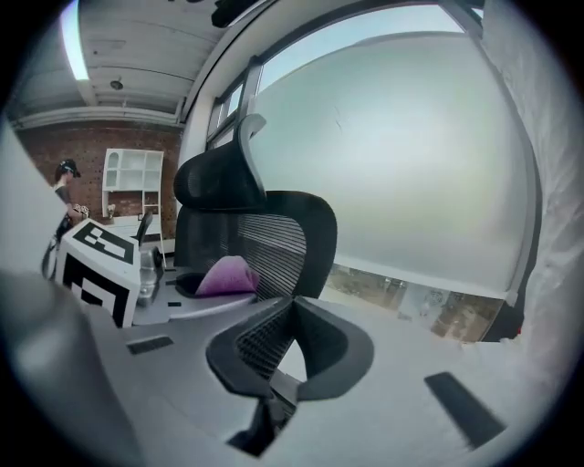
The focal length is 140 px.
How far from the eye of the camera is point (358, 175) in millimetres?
530

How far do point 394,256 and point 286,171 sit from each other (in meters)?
0.72

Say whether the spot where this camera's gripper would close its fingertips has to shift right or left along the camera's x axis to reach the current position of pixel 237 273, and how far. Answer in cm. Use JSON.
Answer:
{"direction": "left", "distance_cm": 6.2}

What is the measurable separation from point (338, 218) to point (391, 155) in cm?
34.8

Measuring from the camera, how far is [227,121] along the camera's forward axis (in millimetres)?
1084

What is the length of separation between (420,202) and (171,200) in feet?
10.50

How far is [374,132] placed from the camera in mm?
451

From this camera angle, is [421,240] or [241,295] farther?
[421,240]

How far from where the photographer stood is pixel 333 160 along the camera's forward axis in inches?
23.30

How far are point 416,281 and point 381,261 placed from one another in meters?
0.16

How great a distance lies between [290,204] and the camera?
18.6 cm

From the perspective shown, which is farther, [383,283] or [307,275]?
[383,283]

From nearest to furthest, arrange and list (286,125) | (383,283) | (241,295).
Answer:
(241,295) → (383,283) → (286,125)

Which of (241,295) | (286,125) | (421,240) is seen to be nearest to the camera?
(241,295)

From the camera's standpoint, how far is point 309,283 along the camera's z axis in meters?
0.17

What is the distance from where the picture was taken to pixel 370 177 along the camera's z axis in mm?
500

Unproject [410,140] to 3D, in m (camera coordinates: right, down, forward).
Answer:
(0.437, -0.336, 0.371)

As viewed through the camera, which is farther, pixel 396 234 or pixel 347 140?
pixel 347 140

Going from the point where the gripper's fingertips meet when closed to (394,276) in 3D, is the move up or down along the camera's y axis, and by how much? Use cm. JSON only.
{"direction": "down", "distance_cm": 13.7}

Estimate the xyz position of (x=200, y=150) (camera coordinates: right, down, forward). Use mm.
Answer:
(-1233, -1043, 1463)

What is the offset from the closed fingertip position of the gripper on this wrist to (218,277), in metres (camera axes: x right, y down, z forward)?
(-0.081, 0.003, 0.038)

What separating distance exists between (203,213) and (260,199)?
236mm

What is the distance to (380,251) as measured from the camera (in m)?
0.50

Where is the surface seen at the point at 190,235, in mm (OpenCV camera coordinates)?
(-307, 17, 352)

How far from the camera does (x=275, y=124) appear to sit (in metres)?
0.81

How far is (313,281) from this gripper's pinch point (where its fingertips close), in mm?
72

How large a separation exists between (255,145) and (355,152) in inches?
31.68
